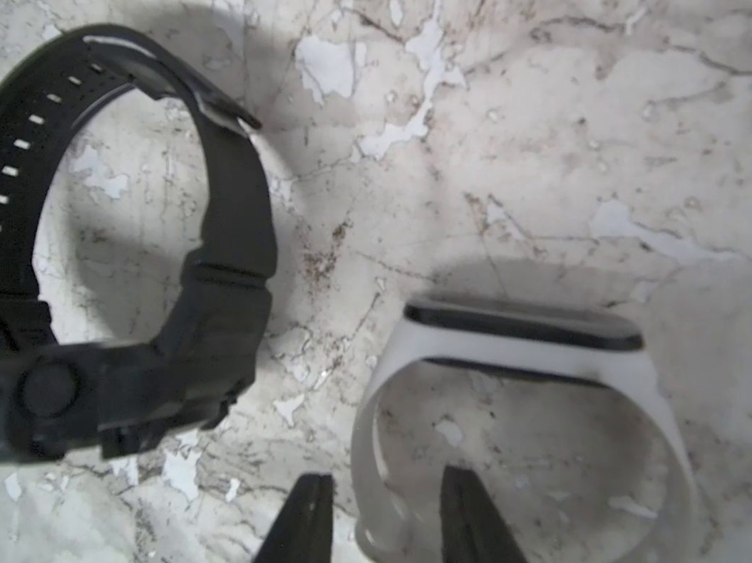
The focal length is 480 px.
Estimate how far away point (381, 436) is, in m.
0.116
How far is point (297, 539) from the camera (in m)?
0.076
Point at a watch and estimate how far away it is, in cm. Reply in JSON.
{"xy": [24, 396], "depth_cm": 7.5}
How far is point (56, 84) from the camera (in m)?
0.112
